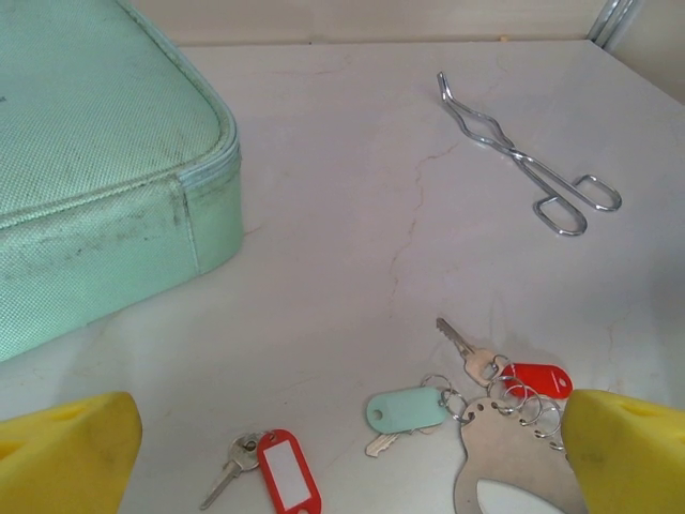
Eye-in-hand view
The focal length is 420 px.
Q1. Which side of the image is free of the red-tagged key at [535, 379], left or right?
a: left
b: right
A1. a

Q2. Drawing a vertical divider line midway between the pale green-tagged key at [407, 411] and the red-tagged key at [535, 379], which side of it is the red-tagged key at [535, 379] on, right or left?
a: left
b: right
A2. b

